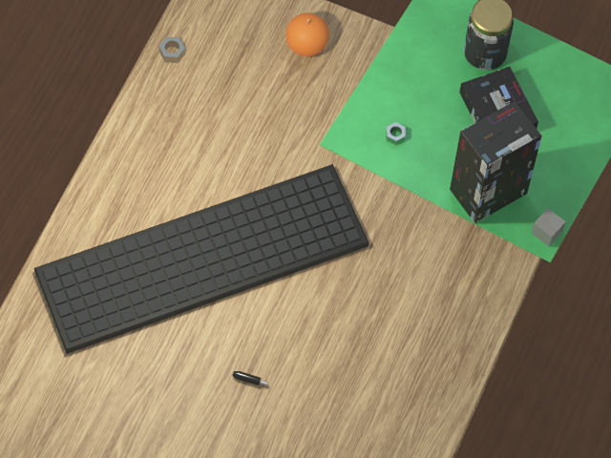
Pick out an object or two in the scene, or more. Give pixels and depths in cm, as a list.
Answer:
- nut [175, 55]: 308.1 cm
- box [495, 161]: 284.5 cm

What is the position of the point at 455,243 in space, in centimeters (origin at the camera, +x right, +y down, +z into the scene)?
(20.5, 2.0, 298.1)

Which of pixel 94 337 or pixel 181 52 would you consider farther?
pixel 181 52

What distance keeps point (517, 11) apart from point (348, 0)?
31.2cm

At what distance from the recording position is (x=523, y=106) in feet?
9.990

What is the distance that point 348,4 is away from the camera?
4.034 m

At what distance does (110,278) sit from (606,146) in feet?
2.348

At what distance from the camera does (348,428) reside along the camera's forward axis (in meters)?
2.860

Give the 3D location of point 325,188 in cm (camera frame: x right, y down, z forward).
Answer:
(2.7, -5.6, 299.5)

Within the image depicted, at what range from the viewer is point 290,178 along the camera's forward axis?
300.5 cm

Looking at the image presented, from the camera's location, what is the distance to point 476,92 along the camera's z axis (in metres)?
3.053

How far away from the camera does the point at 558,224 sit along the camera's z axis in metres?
2.962

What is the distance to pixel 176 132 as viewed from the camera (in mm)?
3047

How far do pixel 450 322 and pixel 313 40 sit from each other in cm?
44.8

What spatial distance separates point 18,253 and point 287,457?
1097 mm

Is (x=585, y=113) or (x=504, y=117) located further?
(x=585, y=113)

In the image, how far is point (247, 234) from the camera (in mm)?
2961
